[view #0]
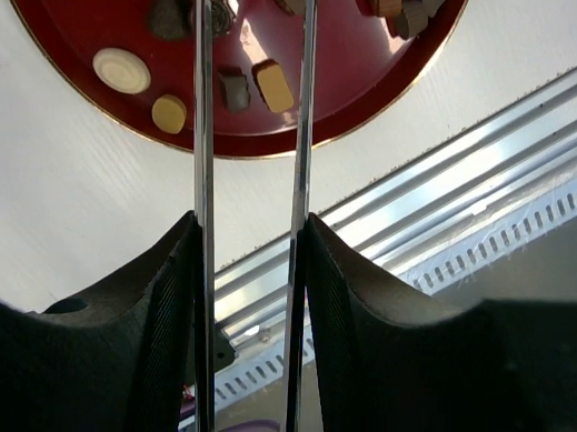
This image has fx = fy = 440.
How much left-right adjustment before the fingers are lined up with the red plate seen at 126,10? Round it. Left 8 cm
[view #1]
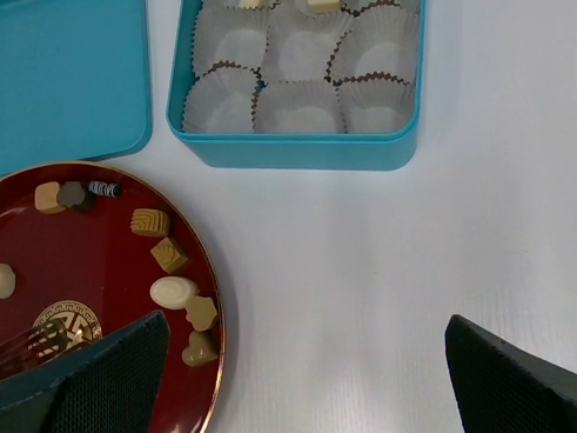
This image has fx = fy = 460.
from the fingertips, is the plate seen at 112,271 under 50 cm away Yep
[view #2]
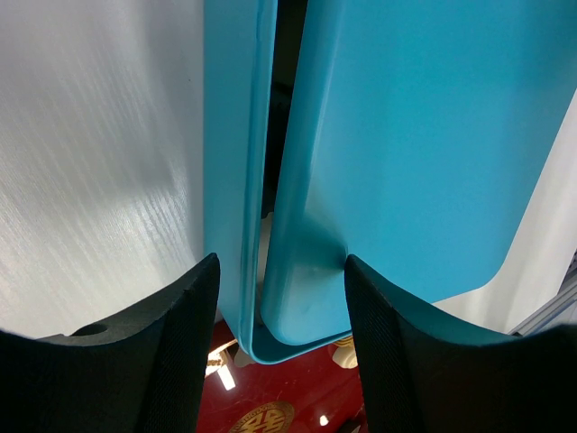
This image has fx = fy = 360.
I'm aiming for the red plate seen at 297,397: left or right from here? Right
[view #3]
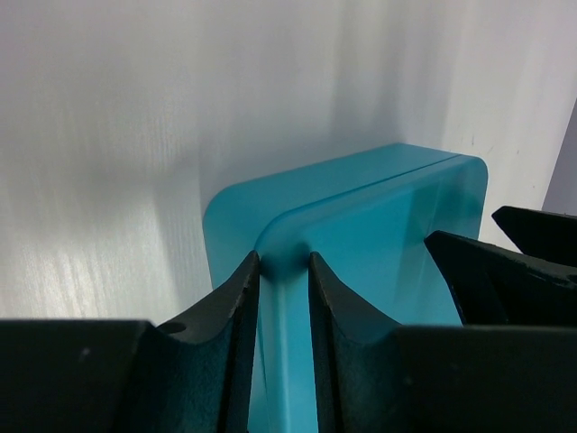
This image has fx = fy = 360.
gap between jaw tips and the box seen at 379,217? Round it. 5 cm
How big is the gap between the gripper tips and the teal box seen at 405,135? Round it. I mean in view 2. 7 cm
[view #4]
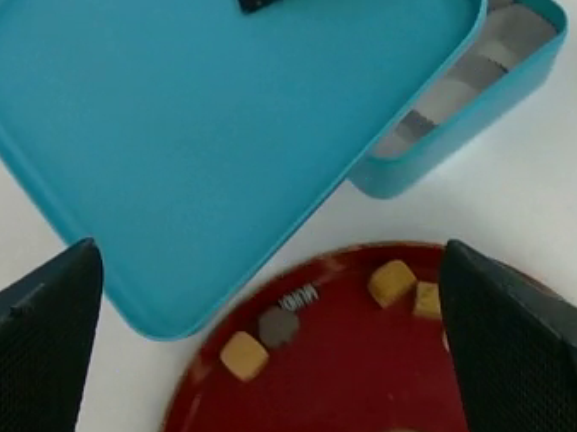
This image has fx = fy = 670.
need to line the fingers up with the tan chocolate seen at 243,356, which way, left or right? Left
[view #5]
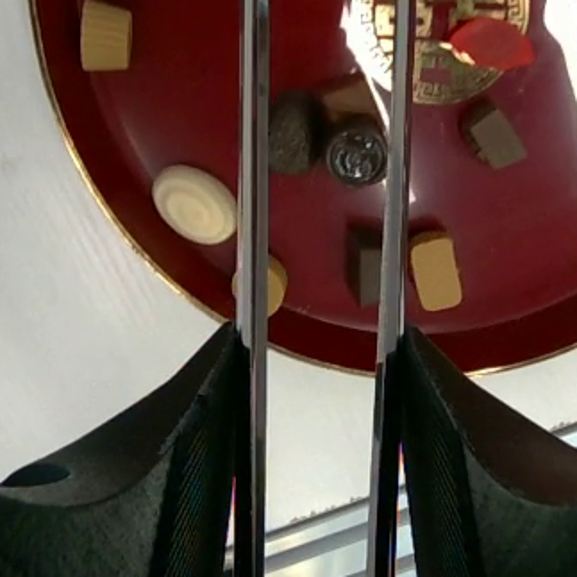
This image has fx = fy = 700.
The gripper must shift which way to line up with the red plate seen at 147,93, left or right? Left
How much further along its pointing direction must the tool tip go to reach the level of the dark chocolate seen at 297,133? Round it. 13 cm
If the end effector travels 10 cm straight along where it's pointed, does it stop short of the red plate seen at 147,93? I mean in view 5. Yep
